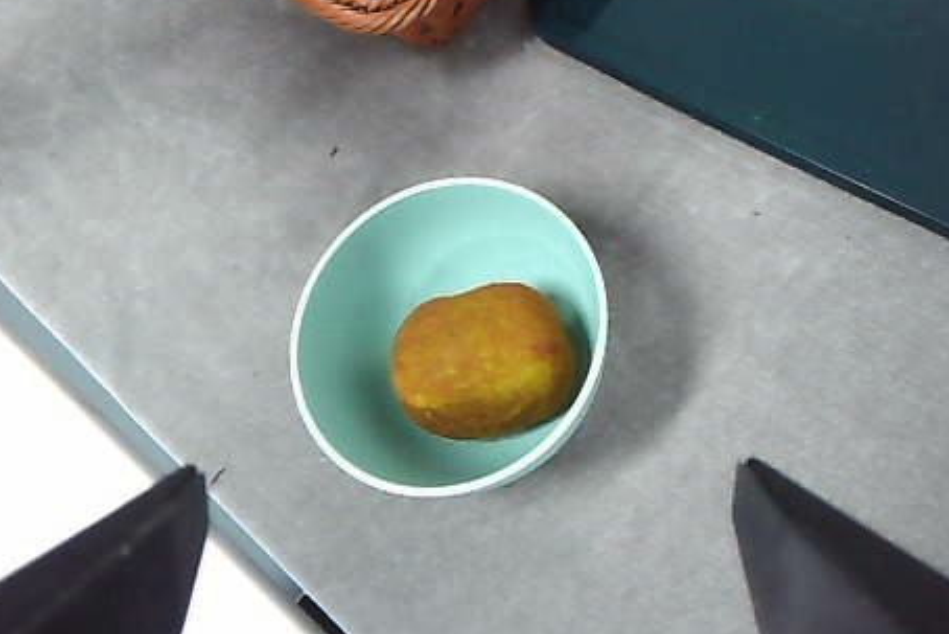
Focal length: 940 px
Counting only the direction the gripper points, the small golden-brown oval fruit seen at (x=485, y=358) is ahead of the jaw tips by 20 cm.
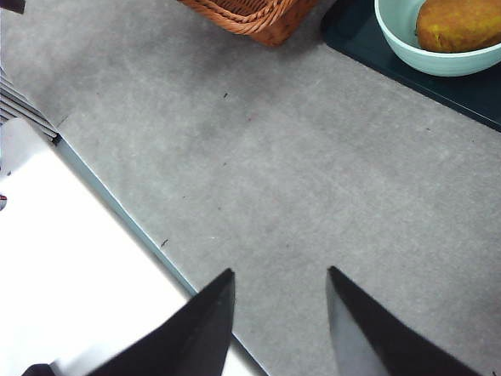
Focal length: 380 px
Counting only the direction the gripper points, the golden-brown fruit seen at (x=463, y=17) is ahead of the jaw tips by 20 cm.
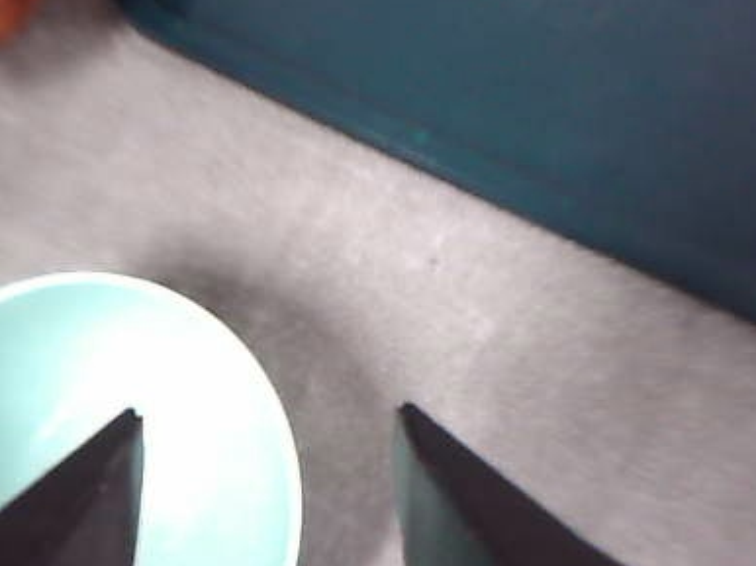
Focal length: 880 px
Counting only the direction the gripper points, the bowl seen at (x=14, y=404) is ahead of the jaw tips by 12 cm.
